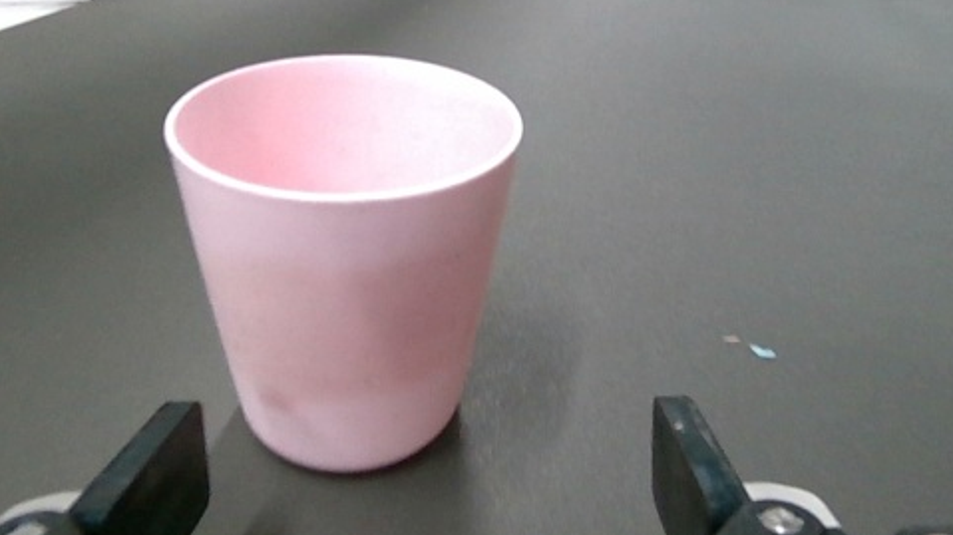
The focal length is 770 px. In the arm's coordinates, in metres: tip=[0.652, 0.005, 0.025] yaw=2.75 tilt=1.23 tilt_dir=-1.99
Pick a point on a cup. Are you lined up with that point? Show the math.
Cup: at (349, 253)
Going straight down, the gripper lands at: (432, 524)
Gap right in the image ~ -0.016 m
Gap up in the image ~ 0.002 m
Image right, in the arm's axes = (cos(yaw), sin(yaw)) = (cos(2.75), sin(2.75)) = (-0.924, 0.382)
Image up, in the arm's axes = (-sin(yaw), cos(yaw)) = (-0.382, -0.924)
Move = gap right * image right + gap up * image up = -0.016 * (-0.924, 0.382) + 0.002 * (-0.382, -0.924) = (0.014, -0.008) m
New position = tip + move = (0.652, 0.005) + (0.014, -0.008) = (0.666, -0.003) m
Length of the move = sqrt(0.014**2 + (-0.008)**2) = 0.016 m
Lined up (within 0.02 m)? 0.016 < 0.02, so yes
